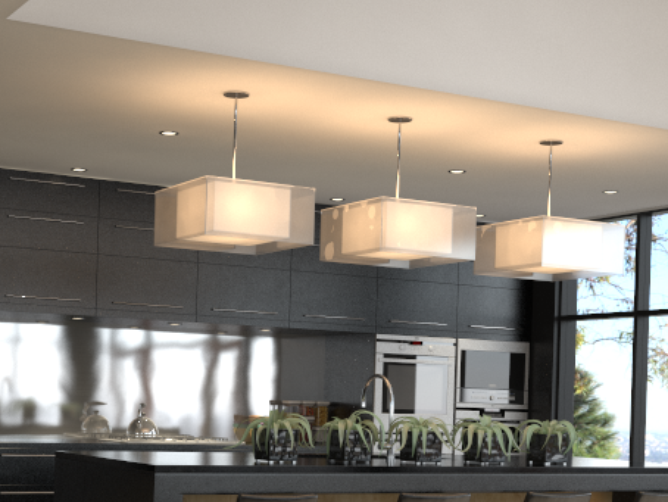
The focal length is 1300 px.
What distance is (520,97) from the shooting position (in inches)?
244

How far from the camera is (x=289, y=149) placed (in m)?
7.33

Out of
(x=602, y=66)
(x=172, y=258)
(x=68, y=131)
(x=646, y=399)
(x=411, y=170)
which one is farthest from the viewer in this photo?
(x=646, y=399)

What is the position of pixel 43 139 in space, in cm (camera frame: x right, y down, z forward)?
(-160, -61, 715)

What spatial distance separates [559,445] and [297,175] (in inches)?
103

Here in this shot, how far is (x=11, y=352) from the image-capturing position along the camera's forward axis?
8641mm

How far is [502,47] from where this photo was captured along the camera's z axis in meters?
6.16

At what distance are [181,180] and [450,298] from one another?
2.43 meters

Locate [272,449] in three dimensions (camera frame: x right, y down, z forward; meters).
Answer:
(-0.26, 0.86, 5.61)

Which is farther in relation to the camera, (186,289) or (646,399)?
(646,399)

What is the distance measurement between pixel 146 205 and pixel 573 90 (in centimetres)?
321

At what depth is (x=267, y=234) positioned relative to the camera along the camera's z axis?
18.9 ft

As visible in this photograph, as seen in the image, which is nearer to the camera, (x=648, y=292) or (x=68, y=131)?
(x=68, y=131)

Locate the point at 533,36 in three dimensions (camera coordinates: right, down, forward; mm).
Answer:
(913, -979, 6265)

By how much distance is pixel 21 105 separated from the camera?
6337mm

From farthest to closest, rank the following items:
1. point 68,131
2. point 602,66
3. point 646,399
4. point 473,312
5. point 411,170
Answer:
1. point 473,312
2. point 646,399
3. point 411,170
4. point 68,131
5. point 602,66

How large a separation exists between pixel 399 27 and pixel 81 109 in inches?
64.4

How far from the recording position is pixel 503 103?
6178 mm

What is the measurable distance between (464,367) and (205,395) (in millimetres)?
1954

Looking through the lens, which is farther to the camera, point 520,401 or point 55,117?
point 520,401

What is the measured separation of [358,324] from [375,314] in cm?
17

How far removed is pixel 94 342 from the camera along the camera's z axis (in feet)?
29.4

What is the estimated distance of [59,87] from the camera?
235 inches
